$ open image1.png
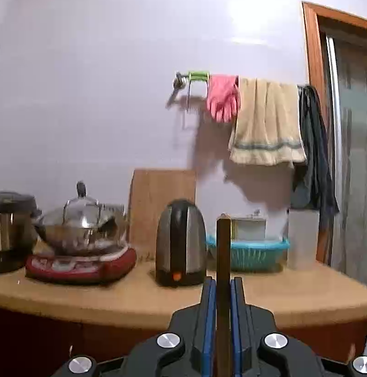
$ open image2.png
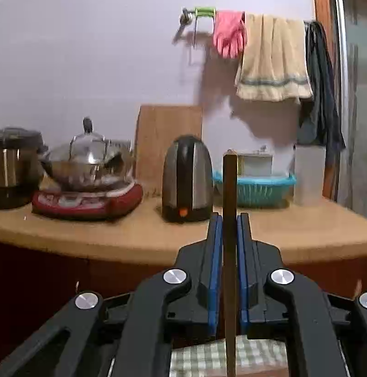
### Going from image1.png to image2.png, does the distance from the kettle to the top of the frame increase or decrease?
decrease

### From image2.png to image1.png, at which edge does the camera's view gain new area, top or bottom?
top

